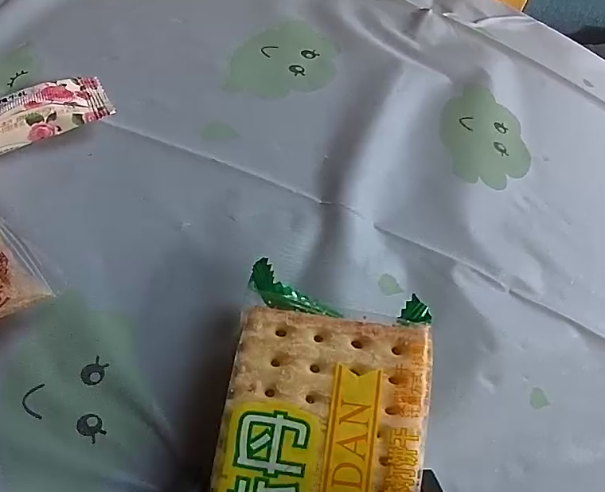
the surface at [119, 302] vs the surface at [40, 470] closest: surface at [40, 470]
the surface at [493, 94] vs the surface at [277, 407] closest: surface at [277, 407]
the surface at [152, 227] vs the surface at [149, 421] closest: surface at [149, 421]
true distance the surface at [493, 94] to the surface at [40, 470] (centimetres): 23.7
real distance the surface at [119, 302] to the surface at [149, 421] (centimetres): 3.6
